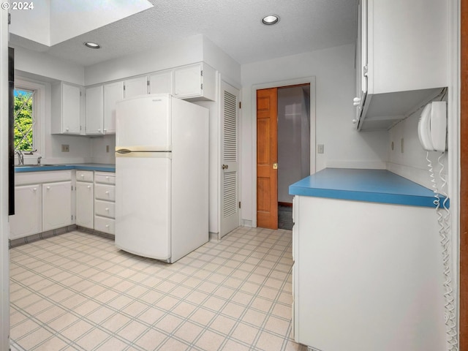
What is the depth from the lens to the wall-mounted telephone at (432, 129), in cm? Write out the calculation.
Opposite edges: (432, 101), (431, 151)
Real span parallel to the image plane ≈ 19.2 cm
Span in the image = √((432 - 431)² + (151 - 101)²) = 50 px
Focal length ≈ 240 px
Distance from the camera = focal length × real span / span in the image = 240 × 19.2 / 50 = 92.2 cm
